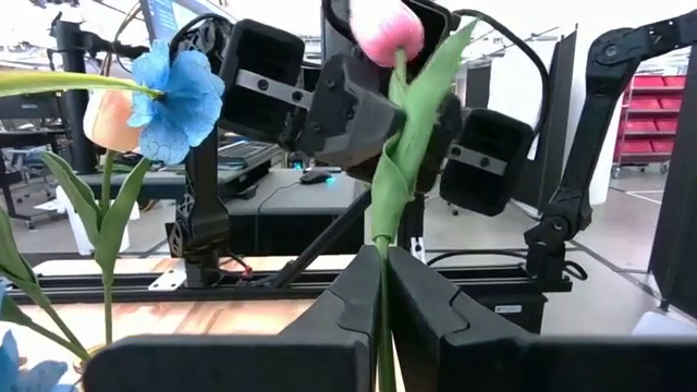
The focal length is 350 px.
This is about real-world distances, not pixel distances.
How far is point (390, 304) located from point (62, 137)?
515.6cm

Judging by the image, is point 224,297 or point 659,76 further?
point 659,76

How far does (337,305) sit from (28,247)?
4.311m

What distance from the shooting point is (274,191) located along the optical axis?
1090mm

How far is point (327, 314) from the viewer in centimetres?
6.5

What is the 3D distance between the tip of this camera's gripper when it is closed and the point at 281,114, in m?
0.127

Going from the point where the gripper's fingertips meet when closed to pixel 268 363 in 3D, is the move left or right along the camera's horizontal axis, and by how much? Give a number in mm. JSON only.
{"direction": "left", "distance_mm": 18}

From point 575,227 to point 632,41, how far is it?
0.952 feet

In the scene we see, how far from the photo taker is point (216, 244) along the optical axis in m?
0.608

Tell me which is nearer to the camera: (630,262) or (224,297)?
(224,297)

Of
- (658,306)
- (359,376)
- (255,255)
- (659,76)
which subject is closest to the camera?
(359,376)

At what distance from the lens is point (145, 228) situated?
354.4cm

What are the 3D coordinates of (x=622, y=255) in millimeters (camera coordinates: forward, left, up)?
(2886, -2241, -462)

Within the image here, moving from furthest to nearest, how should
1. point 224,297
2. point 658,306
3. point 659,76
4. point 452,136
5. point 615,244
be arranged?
1. point 659,76
2. point 615,244
3. point 658,306
4. point 224,297
5. point 452,136

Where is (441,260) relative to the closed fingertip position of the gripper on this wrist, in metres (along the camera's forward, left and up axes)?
(0.629, -0.178, -0.109)

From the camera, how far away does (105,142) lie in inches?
8.60

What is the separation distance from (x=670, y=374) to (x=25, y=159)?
580.6cm

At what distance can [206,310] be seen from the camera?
573mm

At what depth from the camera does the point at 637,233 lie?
3.314 meters

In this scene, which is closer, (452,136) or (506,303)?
(452,136)

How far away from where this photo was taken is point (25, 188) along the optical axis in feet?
14.203

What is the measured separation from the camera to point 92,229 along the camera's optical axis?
245mm

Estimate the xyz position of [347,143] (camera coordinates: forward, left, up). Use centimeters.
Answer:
(15.9, 0.2, 2.5)

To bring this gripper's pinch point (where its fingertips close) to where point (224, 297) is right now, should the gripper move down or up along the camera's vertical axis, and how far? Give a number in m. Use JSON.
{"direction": "down", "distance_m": 0.150}

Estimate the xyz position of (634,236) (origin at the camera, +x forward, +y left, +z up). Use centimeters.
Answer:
(325.9, -264.2, -34.9)

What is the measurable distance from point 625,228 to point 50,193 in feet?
21.503

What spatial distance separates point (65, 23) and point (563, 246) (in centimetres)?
123.2
